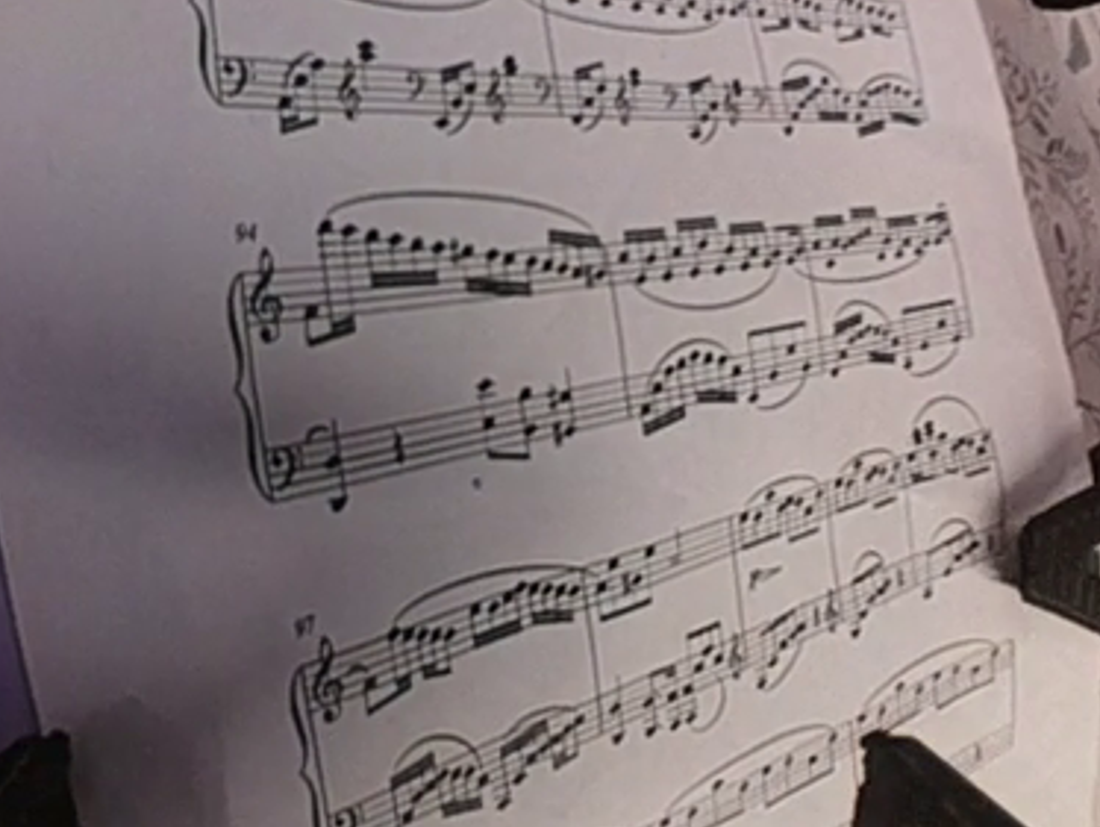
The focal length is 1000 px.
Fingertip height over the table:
28 mm
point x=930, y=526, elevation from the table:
0 mm
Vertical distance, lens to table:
109 mm
